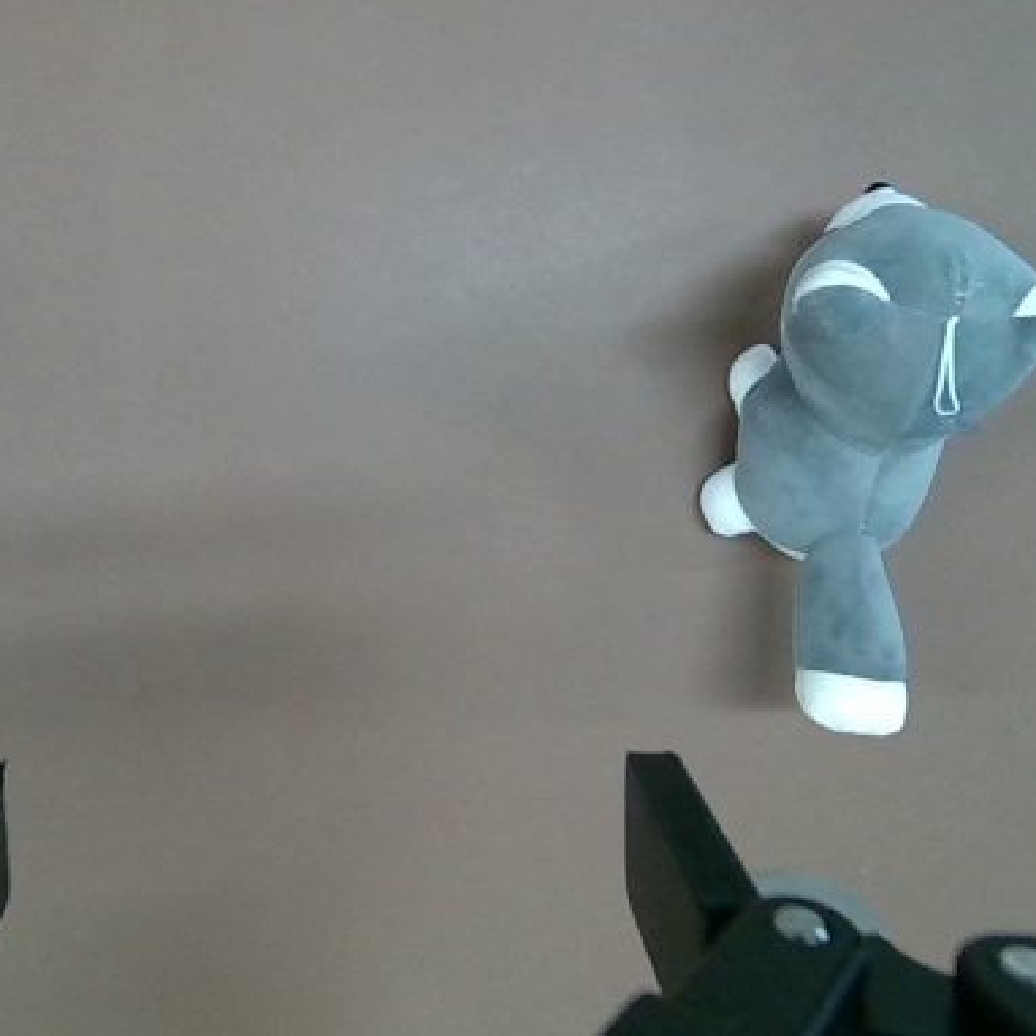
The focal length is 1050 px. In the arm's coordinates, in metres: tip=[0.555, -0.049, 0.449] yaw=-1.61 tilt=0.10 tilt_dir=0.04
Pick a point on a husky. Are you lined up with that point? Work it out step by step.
Husky: at (882, 443)
Going straight down, the gripper lands at: (367, 478)
Error right in the picture: about 0.251 m
Error up in the picture: about 0.024 m
Picture right, in the arm's axes = (cos(yaw), sin(yaw)) = (cos(-1.61), sin(-1.61)) = (-0.039, -0.999)
Picture up, in the arm's axes = (-sin(yaw), cos(yaw)) = (0.999, -0.039)
Move = error right * picture right + error up * picture up = 0.251 * (-0.039, -0.999) + 0.024 * (0.999, -0.039) = (0.014, -0.252) m
Target = tip + move = (0.555, -0.049) + (0.014, -0.252) = (0.569, -0.301) m
Length of the move = sqrt(0.014^2 + (-0.252)^2) = 0.252 m
Lined up (within 0.02 m)? 0.252 >= 0.02, so no
